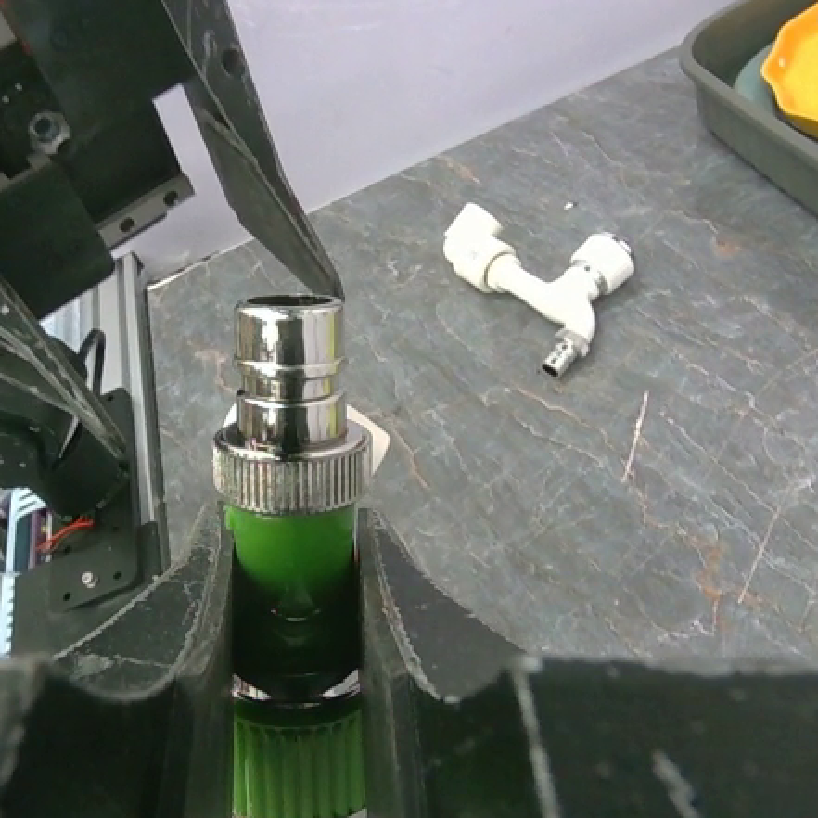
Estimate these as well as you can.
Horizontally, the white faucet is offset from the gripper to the right.
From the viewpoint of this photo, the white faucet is 530 millimeters away.
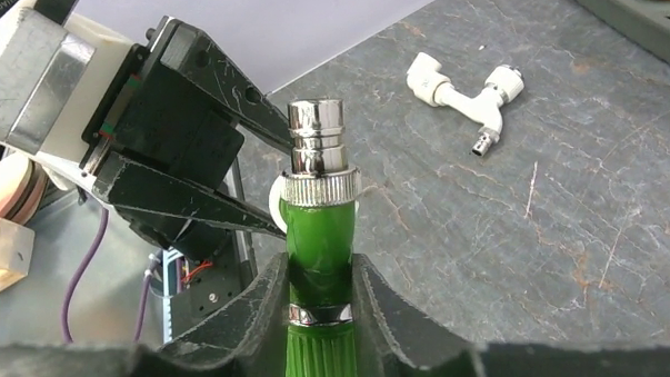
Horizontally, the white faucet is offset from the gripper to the right.
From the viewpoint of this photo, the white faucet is 521 millimeters away.
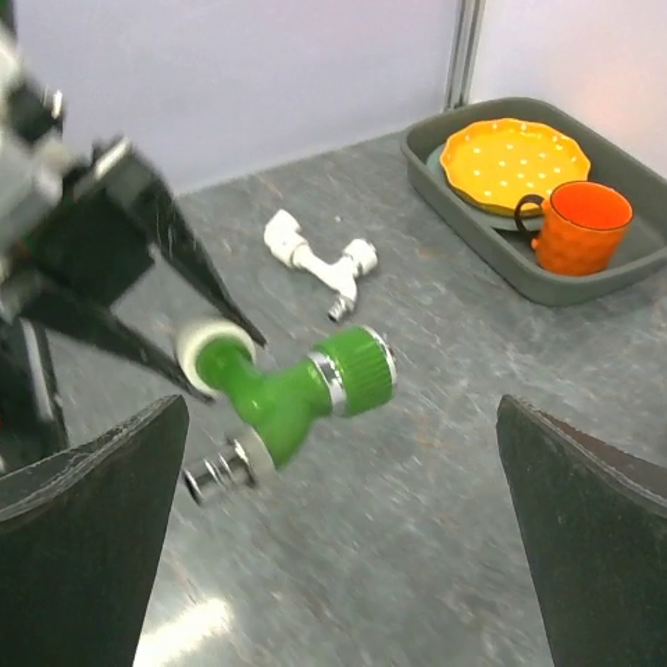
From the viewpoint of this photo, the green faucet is 230 millimeters away.
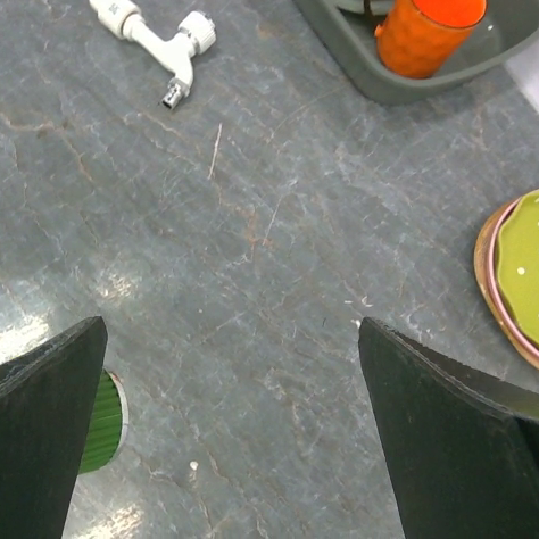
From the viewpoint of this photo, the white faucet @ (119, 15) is 461 millimeters away.
